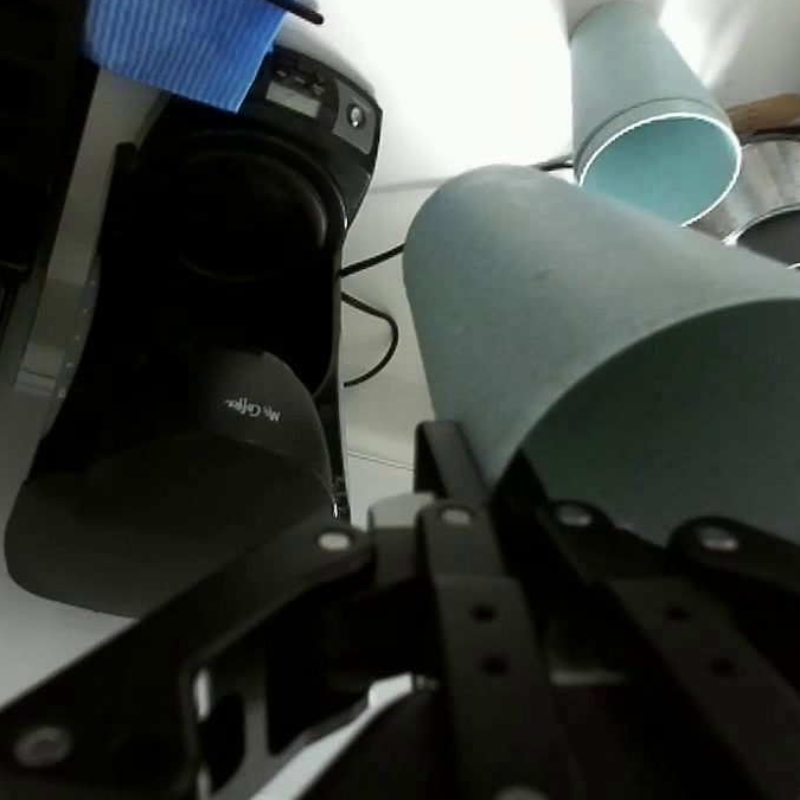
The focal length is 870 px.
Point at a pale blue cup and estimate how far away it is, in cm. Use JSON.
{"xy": [658, 144], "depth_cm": 52.4}
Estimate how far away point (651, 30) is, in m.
0.534
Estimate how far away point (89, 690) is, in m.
0.092
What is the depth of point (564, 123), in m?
0.634
